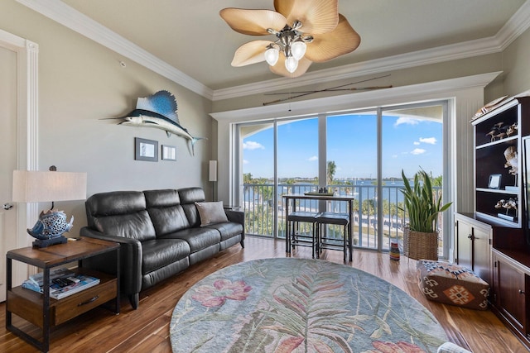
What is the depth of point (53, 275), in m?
1.817
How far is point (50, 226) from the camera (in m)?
1.820
